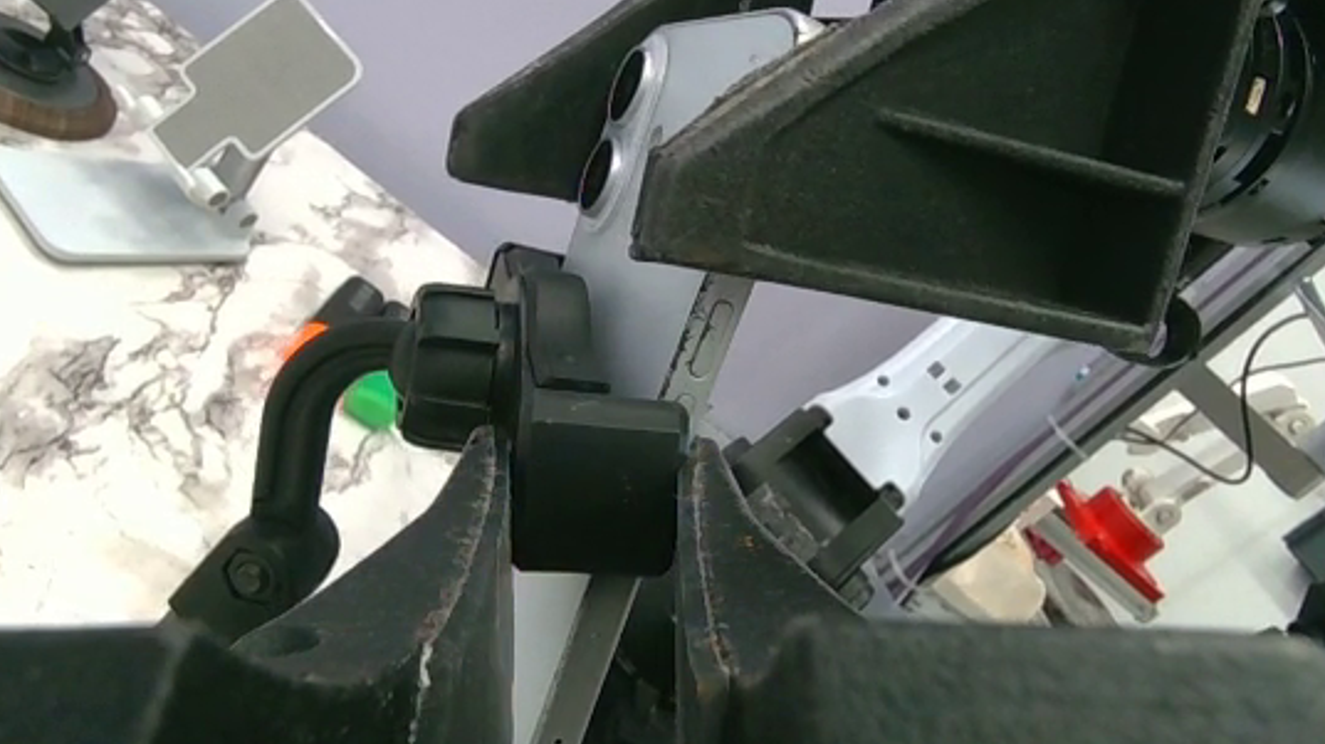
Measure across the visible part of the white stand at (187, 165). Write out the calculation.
Physical size ≈ 15.4 cm
Opposite edges: (37, 246), (359, 74)
Size in the image = √((359 − 37)² + (246 − 74)²) = 365 px
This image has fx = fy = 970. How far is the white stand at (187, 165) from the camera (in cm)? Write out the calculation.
Depth = focal length × physical size / size in the image = 970 × 15.4 / 365 = 40.9 cm
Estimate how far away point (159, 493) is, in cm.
35.8
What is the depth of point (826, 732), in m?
0.037
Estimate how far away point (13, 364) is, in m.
0.353
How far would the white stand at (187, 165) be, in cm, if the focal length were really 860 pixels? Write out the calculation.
Depth = focal length × physical size / size in the image = 860 × 15.4 / 365 = 36.3 cm
